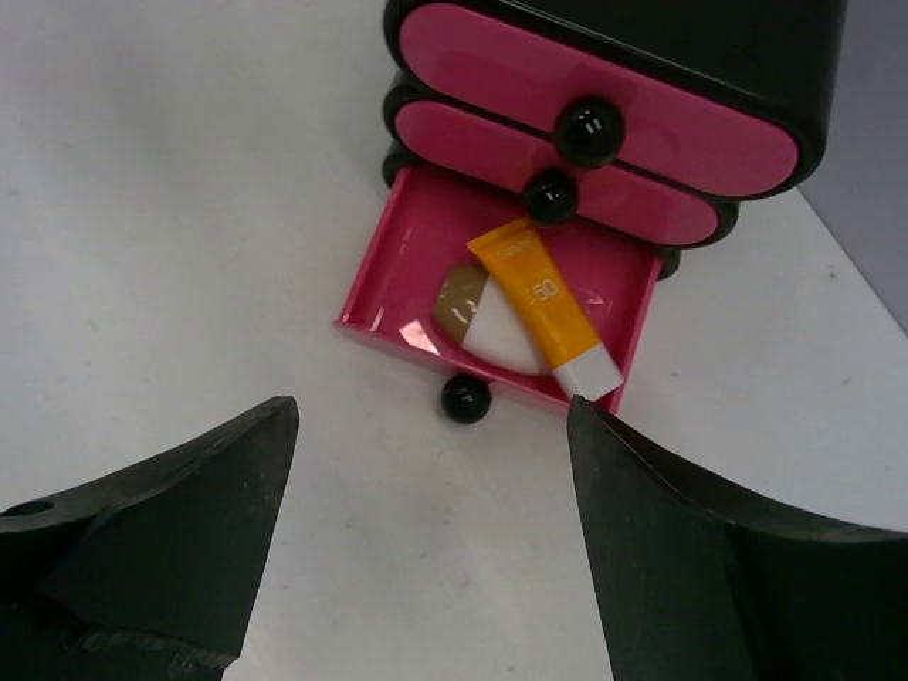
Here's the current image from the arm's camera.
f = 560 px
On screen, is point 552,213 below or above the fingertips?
above
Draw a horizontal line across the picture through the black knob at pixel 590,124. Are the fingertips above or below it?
below
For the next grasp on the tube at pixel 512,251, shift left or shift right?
right
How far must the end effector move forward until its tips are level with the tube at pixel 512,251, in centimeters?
17.1
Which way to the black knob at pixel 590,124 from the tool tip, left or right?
right
